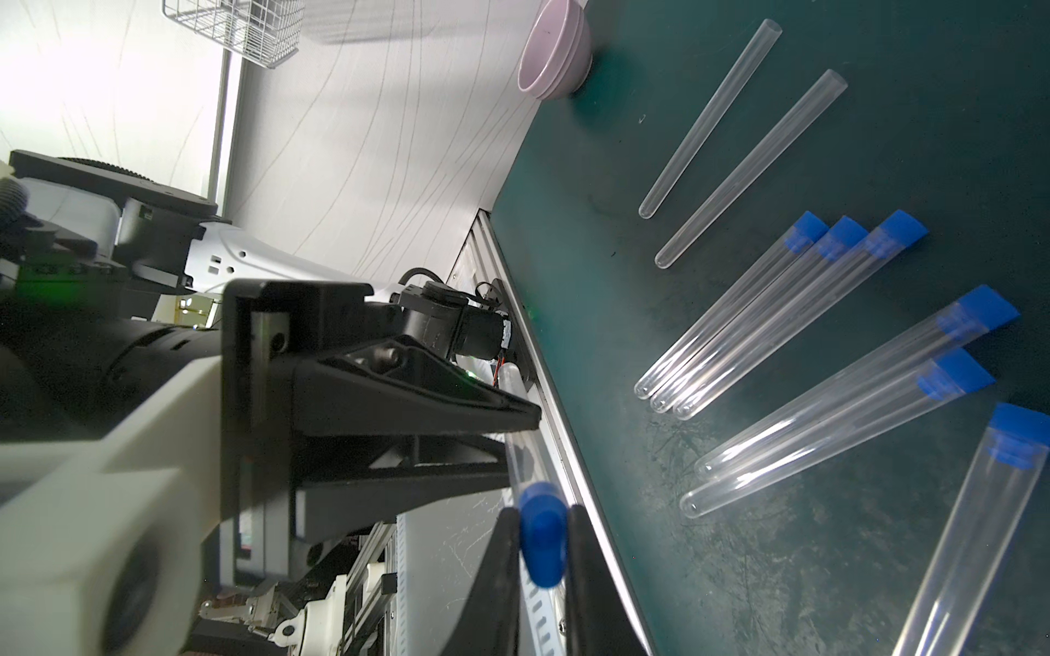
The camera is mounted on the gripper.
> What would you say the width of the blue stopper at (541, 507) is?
10 millimeters
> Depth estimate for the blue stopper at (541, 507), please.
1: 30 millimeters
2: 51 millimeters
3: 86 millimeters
3: 86 millimeters
